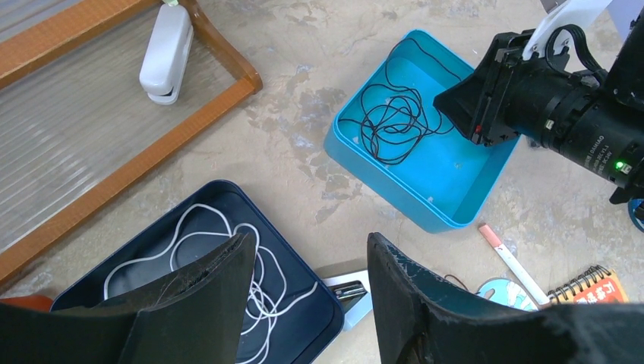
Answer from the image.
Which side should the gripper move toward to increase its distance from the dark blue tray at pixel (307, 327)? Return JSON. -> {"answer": "right"}
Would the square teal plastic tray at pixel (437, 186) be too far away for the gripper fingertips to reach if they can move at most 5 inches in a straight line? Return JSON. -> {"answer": true}
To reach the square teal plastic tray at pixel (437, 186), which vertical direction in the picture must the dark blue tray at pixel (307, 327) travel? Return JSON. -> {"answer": "up"}
